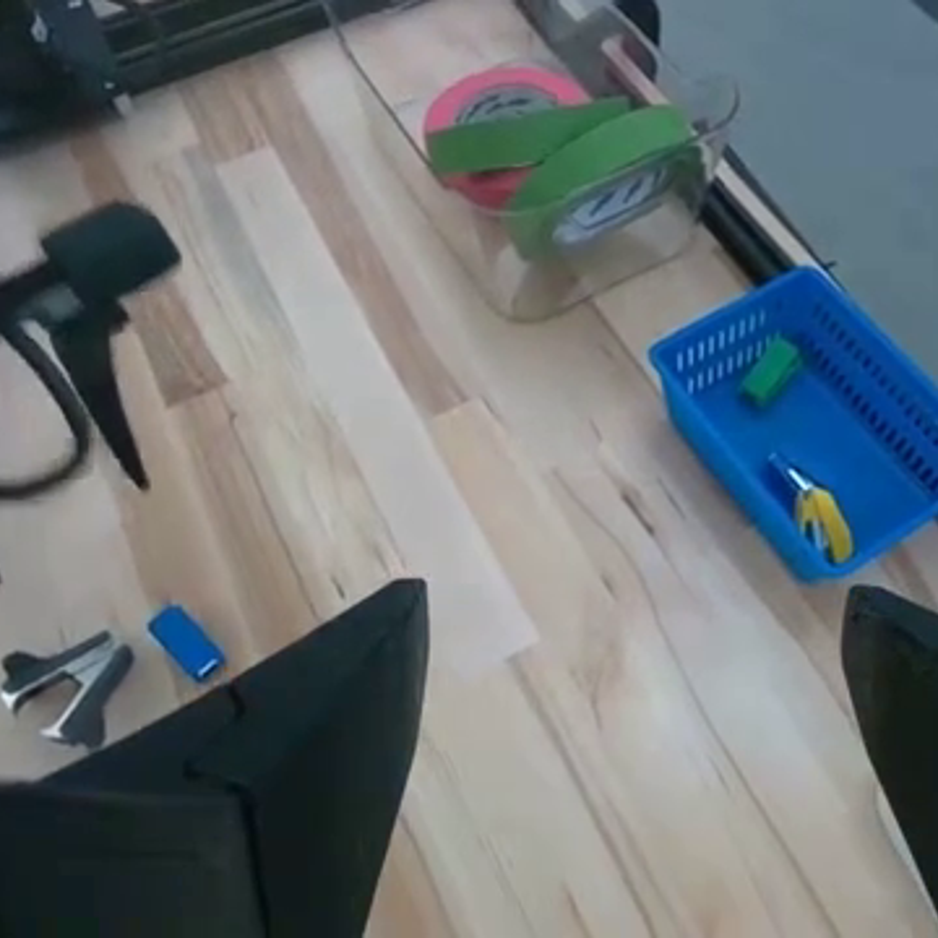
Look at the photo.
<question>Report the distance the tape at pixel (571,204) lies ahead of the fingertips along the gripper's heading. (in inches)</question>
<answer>15.0 in</answer>
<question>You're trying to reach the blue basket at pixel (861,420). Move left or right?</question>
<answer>right</answer>
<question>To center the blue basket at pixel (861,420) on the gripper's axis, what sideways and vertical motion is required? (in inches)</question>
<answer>right by 6.3 in; down by 3.4 in</answer>
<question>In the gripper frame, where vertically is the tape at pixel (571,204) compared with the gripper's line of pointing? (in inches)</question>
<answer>up by 1.2 in</answer>
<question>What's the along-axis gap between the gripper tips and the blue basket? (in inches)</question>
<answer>14.3 in</answer>
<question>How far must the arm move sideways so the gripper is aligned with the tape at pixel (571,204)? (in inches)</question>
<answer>left by 0.2 in</answer>
